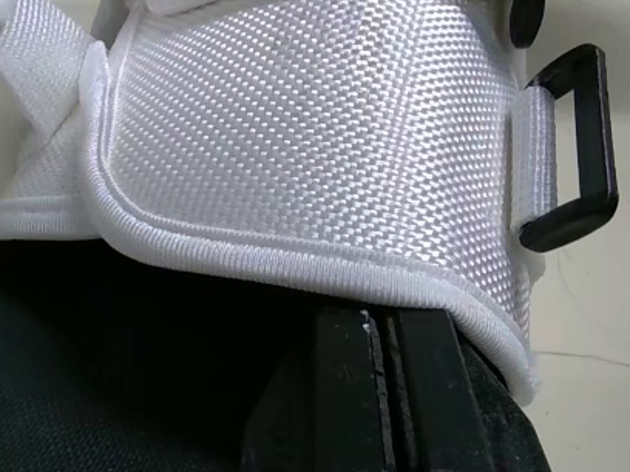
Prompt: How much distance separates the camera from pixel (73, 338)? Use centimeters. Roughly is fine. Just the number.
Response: 11

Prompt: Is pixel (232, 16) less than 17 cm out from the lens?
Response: Yep.

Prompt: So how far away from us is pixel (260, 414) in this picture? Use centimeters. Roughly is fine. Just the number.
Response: 7

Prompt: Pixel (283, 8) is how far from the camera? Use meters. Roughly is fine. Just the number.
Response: 0.10

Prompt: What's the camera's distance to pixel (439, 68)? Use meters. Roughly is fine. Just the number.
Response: 0.10

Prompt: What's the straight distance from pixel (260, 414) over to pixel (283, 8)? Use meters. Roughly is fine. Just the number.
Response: 0.06

